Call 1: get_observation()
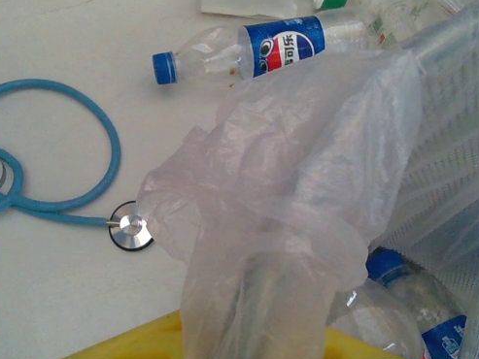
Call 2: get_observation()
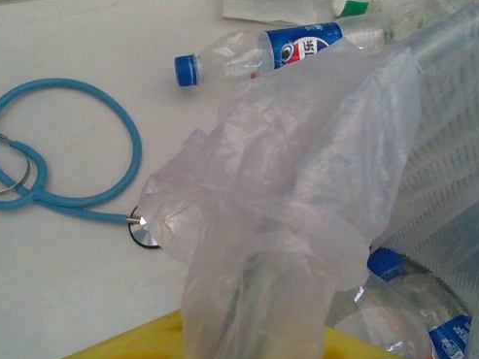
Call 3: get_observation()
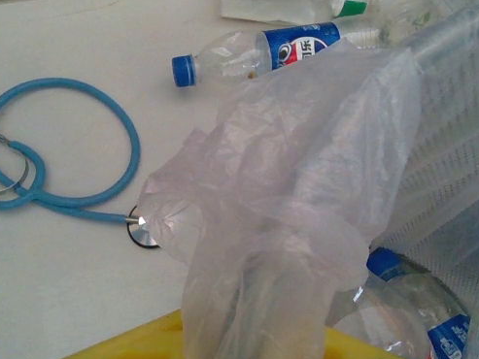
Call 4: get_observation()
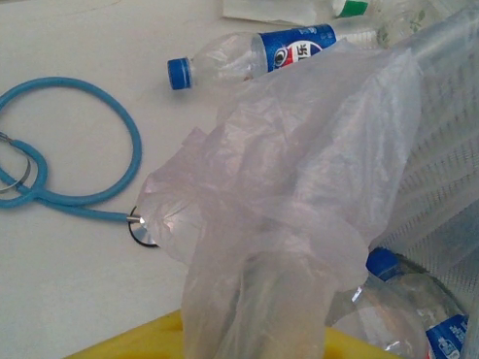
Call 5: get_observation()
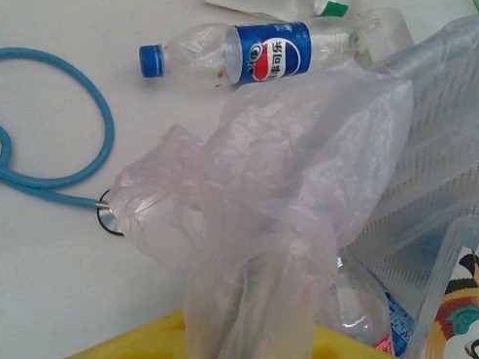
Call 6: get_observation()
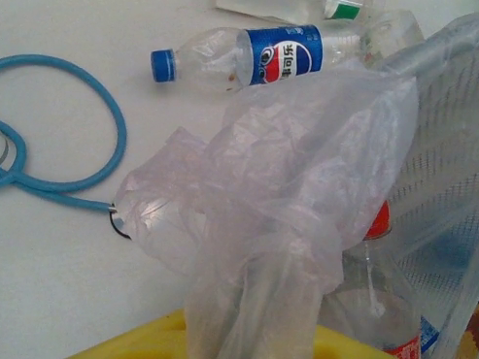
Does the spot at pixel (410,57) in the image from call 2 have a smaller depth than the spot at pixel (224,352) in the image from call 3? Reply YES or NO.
NO
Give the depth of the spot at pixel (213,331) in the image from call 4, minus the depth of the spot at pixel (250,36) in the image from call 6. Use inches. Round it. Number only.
-12
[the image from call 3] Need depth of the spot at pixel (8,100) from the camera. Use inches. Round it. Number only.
15
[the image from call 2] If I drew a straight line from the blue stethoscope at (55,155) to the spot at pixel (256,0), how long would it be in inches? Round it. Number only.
11
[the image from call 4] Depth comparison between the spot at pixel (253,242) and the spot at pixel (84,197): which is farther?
spot at pixel (84,197)
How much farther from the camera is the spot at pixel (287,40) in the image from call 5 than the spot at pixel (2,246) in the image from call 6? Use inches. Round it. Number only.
3
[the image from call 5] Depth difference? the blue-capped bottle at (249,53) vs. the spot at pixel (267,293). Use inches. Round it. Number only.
12
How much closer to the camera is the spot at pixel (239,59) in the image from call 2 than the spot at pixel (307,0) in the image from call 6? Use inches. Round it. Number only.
3
